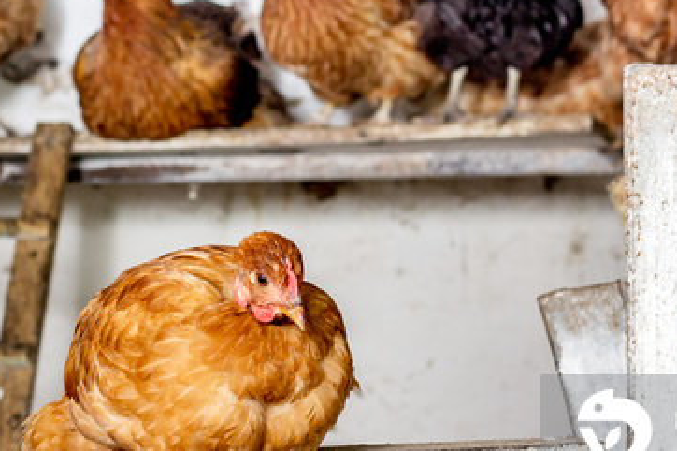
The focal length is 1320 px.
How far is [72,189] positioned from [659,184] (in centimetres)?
222

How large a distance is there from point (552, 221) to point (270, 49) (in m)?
0.88

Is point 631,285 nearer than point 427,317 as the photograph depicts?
Yes

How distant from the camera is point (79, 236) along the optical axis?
11.3 ft

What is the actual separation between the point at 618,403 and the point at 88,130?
5.70 ft

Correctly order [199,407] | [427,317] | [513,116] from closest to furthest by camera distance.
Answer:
[199,407] < [513,116] < [427,317]

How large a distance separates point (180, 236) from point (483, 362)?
84 cm

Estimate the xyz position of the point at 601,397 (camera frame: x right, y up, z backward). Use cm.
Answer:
(33, -21, -168)

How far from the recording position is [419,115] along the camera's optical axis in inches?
125

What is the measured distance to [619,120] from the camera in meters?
2.97

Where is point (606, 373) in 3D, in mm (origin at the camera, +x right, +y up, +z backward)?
(353, -194, -1781)

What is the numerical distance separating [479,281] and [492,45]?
2.42ft

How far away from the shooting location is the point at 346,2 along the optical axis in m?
2.87

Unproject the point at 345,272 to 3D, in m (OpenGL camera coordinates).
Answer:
(0.02, -0.12, -3.40)

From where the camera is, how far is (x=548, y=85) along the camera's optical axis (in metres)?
3.07

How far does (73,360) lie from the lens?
1539 millimetres

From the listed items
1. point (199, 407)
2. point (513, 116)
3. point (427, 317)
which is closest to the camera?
point (199, 407)

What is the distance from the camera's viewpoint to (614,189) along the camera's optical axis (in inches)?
94.3

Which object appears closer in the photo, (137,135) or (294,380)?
(294,380)

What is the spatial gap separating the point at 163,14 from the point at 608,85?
101 cm

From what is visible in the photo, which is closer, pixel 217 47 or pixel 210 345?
pixel 210 345

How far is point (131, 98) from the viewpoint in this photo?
2891mm

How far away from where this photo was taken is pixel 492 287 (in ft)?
11.0
